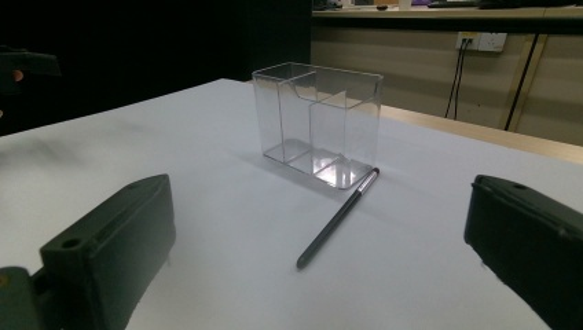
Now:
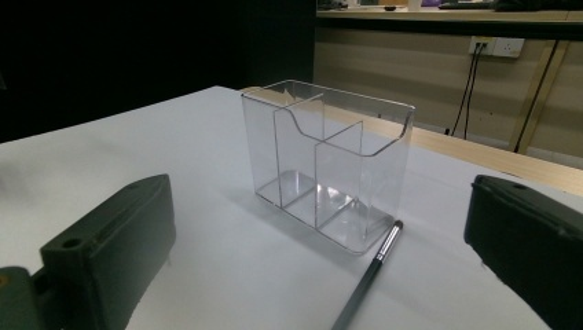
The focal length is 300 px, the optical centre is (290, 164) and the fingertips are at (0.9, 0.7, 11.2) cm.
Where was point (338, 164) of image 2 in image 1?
[328, 118]
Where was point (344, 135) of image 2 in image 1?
[333, 100]
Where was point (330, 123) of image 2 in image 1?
[322, 93]
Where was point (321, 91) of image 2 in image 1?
[314, 69]
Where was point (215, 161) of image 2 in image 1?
[227, 135]
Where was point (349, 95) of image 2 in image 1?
[337, 72]
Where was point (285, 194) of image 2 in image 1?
[287, 154]
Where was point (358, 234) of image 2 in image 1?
[344, 177]
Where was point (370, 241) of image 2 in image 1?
[353, 181]
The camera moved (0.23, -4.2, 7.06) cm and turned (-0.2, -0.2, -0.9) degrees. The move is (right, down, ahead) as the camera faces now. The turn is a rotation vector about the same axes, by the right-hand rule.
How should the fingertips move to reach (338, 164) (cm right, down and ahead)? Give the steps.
Same point in image 1: (328, 118)
Lens distortion: small
With the camera's turn undone = (328, 118) rotated by (0.2, 0.2, 0.9) degrees = (330, 118)
Shift in y = 118 - 164 = -46 px
Pixels from centre = 118 - 164 = -46 px
Depth = (focal length · move down - pixels from centre · move ahead) / shift = (300 · (-4.2) - (-46) · 7.06) / (-46) = (-1260 - (-324.76)) / (-46) = -935.24 / (-46) = 20.3 cm
Right of the camera = (x - centre x) · depth / focal length = (338 - 290) · 20.3 / 300 = 3.2 cm
Down from the camera = (y - centre y) · depth / focal length = (164 - 164) · 20.3 / 300 = 0.0 cm
From the fingertips = (right, down, depth) - fingertips = (3.2, 0.0, 20.3) - (0.9, 0.7, 11.2) = (2.3, -0.7, 9.1) cm
Is that point where the fingertips would close? no
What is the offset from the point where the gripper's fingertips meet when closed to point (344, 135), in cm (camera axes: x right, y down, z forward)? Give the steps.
Same point in image 1: (333, 100)
Lens distortion: small
With the camera's turn undone = (333, 100) rotated by (0.2, 0.2, 0.9) degrees = (335, 100)
Shift in y = 100 - 135 = -35 px
Pixels from centre = 100 - 164 = -64 px
Depth = (focal length · move down - pixels from centre · move ahead) / shift = (300 · (-4.2) - (-64) · 7.06) / (-35) = (-1260 - (-451.84)) / (-35) = -808.16 / (-35) = 23.1 cm
Right of the camera = (x - centre x) · depth / focal length = (344 - 290) · 23.1 / 300 = 4.2 cm
Down from the camera = (y - centre y) · depth / focal length = (135 - 164) · 23.1 / 300 = -2.2 cm
From the fingertips = (right, down, depth) - fingertips = (4.2, -2.2, 23.1) - (0.9, 0.7, 11.2) = (3.3, -2.9, 11.9) cm
Is that point where the fingertips would close? no
